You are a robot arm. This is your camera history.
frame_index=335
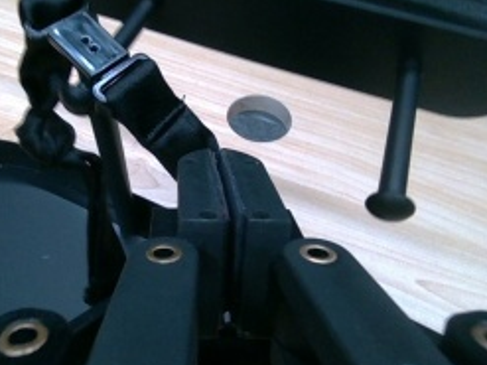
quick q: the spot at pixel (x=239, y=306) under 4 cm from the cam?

No.

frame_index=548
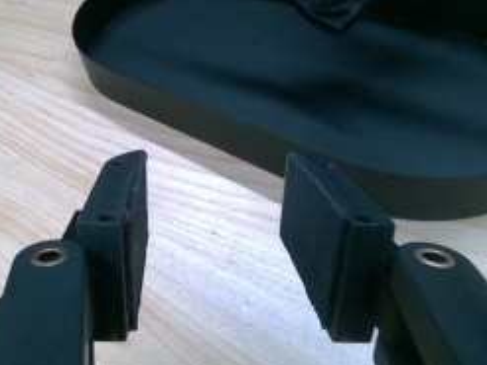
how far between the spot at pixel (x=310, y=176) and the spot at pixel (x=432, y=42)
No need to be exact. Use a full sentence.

Measured point to point, the spot at pixel (x=310, y=176) and the spot at pixel (x=432, y=42) are 22 cm apart.

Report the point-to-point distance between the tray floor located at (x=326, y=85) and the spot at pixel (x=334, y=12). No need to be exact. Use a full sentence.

Measured point to point, the tray floor located at (x=326, y=85) and the spot at pixel (x=334, y=12) are 5 cm apart.

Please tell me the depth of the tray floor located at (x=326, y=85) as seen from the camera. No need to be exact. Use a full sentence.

The range from the camera to the tray floor located at (x=326, y=85) is 26 cm.

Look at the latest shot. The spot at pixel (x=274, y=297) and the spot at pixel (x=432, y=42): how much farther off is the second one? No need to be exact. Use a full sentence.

The range offset of the spot at pixel (x=432, y=42) beyond the spot at pixel (x=274, y=297) is 10 cm.

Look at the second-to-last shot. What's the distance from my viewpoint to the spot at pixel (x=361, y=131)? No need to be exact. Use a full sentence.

The spot at pixel (x=361, y=131) lies at roughly 34 cm from the camera.

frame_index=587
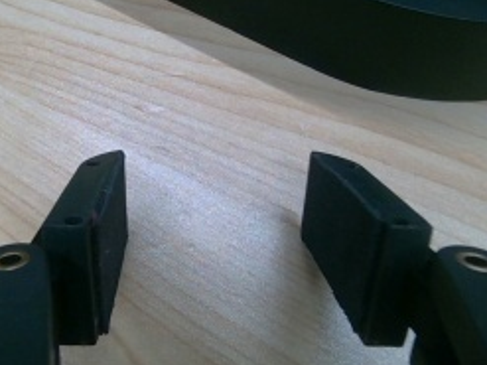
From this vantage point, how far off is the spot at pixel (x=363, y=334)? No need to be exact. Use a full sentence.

Relative to the camera, the spot at pixel (x=363, y=334) sits at a depth of 8 cm.

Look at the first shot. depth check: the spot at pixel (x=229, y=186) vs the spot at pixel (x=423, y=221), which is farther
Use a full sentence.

As for the spot at pixel (x=229, y=186) and the spot at pixel (x=423, y=221), the farther away is the spot at pixel (x=423, y=221).

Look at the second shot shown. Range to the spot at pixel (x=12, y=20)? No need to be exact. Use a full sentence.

The spot at pixel (x=12, y=20) is at a depth of 34 cm.

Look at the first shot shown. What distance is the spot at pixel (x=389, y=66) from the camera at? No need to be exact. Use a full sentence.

Judging by eye, the spot at pixel (x=389, y=66) is 11 cm from the camera.

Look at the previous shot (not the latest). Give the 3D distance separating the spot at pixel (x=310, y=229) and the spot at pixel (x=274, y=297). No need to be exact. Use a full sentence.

Measured point to point, the spot at pixel (x=310, y=229) and the spot at pixel (x=274, y=297) are 10 cm apart.

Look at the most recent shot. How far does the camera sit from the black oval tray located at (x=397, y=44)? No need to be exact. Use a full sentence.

The distance between the camera and the black oval tray located at (x=397, y=44) comes out to 12 cm.

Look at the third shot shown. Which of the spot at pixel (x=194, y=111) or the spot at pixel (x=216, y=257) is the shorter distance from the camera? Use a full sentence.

Out of the spot at pixel (x=194, y=111) and the spot at pixel (x=216, y=257), closest to the camera is the spot at pixel (x=216, y=257).

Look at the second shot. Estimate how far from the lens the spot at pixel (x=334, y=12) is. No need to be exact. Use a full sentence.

The range from the camera to the spot at pixel (x=334, y=12) is 22 cm.

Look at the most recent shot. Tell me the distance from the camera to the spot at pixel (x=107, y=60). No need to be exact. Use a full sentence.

Judging by eye, the spot at pixel (x=107, y=60) is 13 cm from the camera.

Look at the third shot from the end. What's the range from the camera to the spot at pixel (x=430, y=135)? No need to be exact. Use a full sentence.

From where the picture was taken, the spot at pixel (x=430, y=135) is about 34 cm away.

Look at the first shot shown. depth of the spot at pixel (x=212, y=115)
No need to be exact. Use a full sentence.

The distance between the lens and the spot at pixel (x=212, y=115) is 33 cm.

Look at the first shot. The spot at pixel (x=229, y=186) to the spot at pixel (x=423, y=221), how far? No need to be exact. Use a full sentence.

A straight line from the spot at pixel (x=229, y=186) to the spot at pixel (x=423, y=221) would be 24 cm long.

